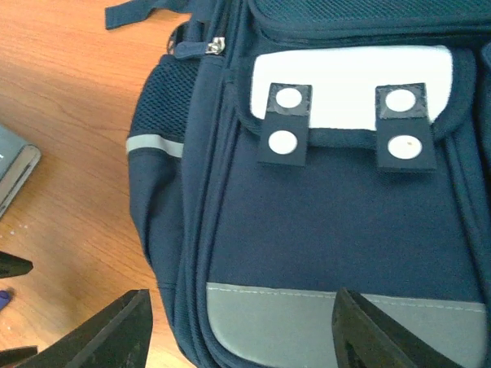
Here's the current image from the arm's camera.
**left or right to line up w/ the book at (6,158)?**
left

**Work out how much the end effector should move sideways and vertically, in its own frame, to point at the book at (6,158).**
214 millimeters left, 22 millimeters down

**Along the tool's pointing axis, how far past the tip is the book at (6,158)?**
197 millimeters

